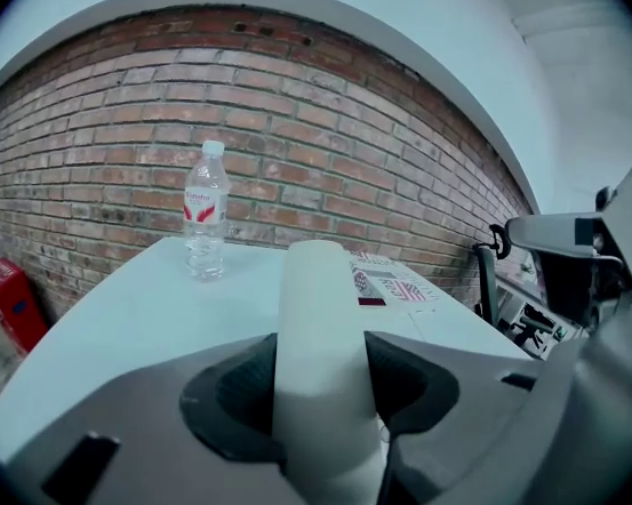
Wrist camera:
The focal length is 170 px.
### Which object, the spot at pixel (426, 232) or the spot at pixel (214, 160), has more distance to the camera?
Between the spot at pixel (426, 232) and the spot at pixel (214, 160), the more distant from the lens is the spot at pixel (426, 232).

### the depth at the spot at pixel (296, 182), in mm?
The camera's distance to the spot at pixel (296, 182) comes out to 453 mm.

### Is the camera more than 110 mm away from the spot at pixel (218, 297)? True or false?
True.

### Could you figure out which of the spot at pixel (389, 209) and the spot at pixel (279, 179) is farther away?
Checking the spot at pixel (389, 209) against the spot at pixel (279, 179), the farther from the camera turns out to be the spot at pixel (389, 209).

### Camera distance of the spot at pixel (192, 231), in mm?
The z-distance from the camera to the spot at pixel (192, 231) is 231 mm.

### How far apart are the spot at pixel (218, 297) and the spot at pixel (296, 182) in real space, point to point, in mm?
Taking depth into account, the spot at pixel (218, 297) and the spot at pixel (296, 182) are 350 mm apart.

